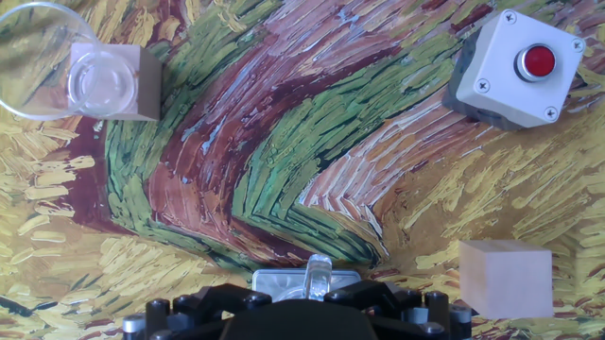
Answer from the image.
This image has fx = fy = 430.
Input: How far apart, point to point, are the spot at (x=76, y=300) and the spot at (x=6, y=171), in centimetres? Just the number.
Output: 14.4
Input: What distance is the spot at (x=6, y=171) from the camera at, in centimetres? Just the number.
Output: 42.0
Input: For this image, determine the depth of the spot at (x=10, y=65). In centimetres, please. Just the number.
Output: 41.6
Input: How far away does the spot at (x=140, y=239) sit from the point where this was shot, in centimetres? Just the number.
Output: 42.2
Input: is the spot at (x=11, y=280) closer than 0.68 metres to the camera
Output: yes
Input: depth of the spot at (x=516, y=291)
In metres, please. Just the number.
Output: 0.368
